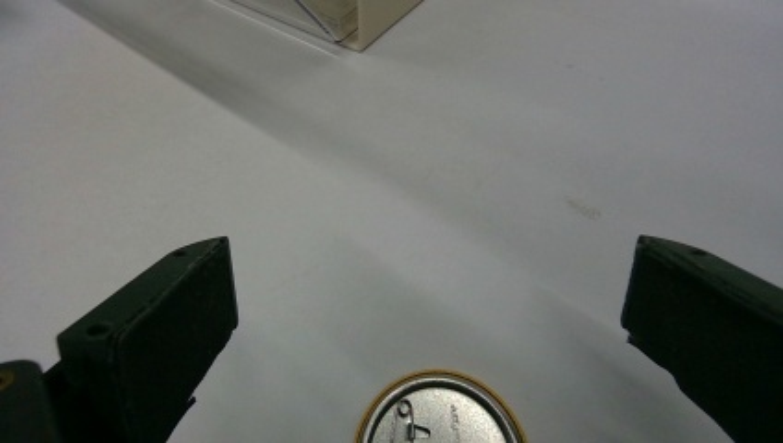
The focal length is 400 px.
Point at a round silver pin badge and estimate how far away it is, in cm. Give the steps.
Position in the image: (436, 408)
Edges: (372, 407), (506, 407)
Span in pixels = 506 − 372 = 134 px
True span ≈ 3.6 cm
Distance = focal length × true span ÷ span in pixels = 400 × 3.6 ÷ 134 = 10.7 cm
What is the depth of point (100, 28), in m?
0.246
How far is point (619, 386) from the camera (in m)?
0.104
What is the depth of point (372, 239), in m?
0.139
